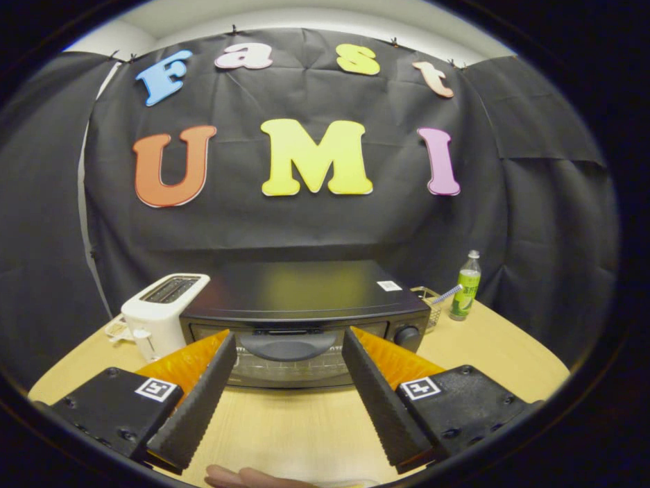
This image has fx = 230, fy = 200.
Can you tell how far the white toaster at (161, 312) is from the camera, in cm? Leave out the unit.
26.5

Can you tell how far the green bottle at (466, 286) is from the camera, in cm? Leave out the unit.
48.4

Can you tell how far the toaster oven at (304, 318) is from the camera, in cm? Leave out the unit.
24.3

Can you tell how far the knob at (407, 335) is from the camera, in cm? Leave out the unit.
25.7

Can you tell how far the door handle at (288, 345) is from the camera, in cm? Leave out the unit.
21.7

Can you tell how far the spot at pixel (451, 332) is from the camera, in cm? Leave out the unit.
46.5

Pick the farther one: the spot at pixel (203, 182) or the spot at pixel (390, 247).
spot at pixel (390, 247)

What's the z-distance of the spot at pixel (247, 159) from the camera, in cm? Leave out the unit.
61.7

